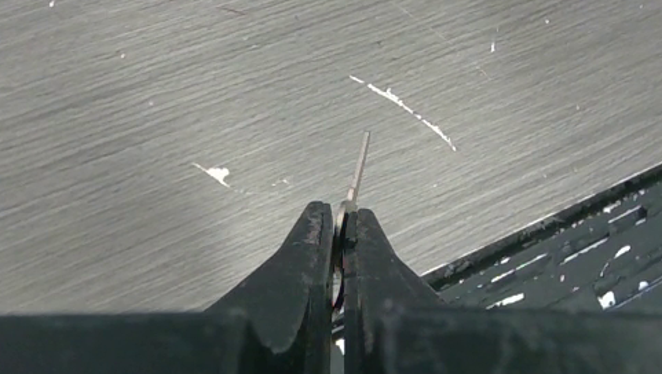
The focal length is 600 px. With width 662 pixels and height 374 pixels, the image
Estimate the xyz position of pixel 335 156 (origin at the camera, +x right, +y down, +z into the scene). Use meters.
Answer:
(0.003, -0.019, 0.348)

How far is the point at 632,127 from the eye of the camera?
0.40 m

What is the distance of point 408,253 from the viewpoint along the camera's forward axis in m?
0.36

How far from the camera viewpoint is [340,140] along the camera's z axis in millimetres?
349

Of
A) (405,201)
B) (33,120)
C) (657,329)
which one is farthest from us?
(405,201)

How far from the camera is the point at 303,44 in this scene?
1.133ft

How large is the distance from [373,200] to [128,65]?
0.517ft

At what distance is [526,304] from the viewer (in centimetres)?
37.4

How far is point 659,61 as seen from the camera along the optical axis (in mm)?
403

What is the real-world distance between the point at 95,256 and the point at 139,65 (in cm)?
10.5

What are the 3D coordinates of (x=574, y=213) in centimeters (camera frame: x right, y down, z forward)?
(16.1, 1.7, 39.0)

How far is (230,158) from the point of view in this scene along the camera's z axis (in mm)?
335

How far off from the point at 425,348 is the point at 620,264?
1.325ft

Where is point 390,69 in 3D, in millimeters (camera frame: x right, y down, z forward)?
(36, -72, 357)

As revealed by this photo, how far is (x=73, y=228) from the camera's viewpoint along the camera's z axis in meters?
0.32

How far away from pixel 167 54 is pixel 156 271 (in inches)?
4.68

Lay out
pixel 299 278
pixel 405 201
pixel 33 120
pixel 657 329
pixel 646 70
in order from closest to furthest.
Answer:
1. pixel 657 329
2. pixel 299 278
3. pixel 33 120
4. pixel 405 201
5. pixel 646 70

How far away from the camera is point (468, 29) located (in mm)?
370

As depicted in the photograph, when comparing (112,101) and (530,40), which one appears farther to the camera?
(530,40)

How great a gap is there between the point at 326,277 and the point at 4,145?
270mm

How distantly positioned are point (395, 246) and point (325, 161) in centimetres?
6.6

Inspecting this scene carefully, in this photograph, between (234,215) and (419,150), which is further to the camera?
(419,150)

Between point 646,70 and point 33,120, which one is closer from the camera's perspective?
point 33,120
